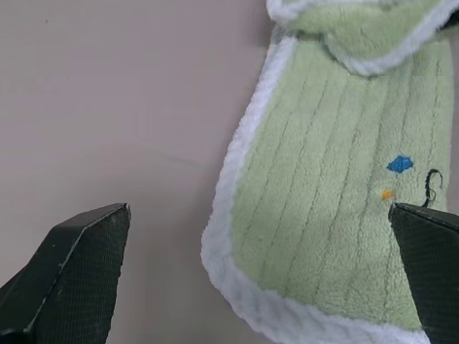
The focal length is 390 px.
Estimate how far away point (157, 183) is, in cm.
21.0
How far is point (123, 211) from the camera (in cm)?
10.2
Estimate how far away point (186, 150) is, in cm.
22.2
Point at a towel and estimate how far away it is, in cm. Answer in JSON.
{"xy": [343, 133], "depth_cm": 20.4}
